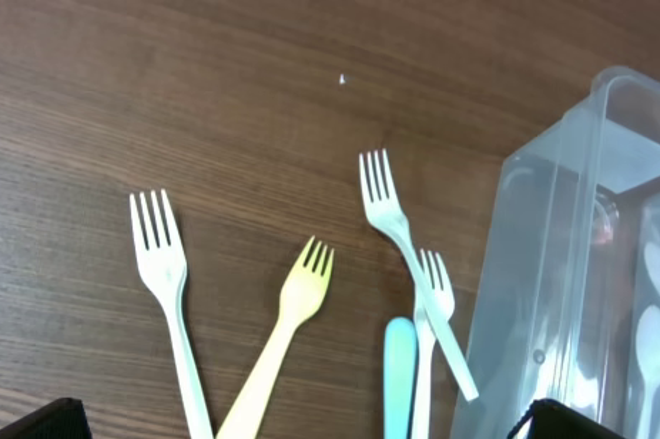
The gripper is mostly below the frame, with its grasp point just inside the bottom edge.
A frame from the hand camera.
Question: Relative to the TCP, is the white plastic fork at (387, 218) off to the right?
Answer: yes

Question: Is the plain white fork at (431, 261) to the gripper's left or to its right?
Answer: right

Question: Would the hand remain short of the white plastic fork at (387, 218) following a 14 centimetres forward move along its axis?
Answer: yes

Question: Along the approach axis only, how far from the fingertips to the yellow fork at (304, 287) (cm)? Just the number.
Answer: 17.2

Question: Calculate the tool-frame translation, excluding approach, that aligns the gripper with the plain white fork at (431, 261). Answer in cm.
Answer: right 8.2; down 6.8

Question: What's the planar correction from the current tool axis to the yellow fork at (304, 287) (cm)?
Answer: left 0.3; down 6.7

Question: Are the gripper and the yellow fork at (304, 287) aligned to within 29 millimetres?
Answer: no

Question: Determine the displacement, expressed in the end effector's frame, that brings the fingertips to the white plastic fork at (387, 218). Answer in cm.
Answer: right 5.2; down 4.1; forward 22.1

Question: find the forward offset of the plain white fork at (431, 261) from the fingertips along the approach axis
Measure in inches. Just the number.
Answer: 8.3

